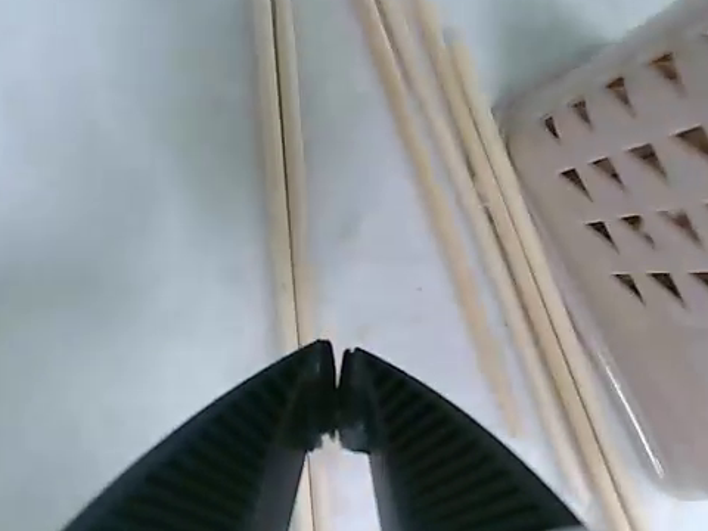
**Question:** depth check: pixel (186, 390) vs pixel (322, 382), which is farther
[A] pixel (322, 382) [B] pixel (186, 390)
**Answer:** B

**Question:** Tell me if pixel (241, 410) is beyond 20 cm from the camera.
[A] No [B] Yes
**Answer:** A

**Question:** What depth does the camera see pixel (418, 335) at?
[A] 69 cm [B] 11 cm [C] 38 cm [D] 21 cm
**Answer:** D

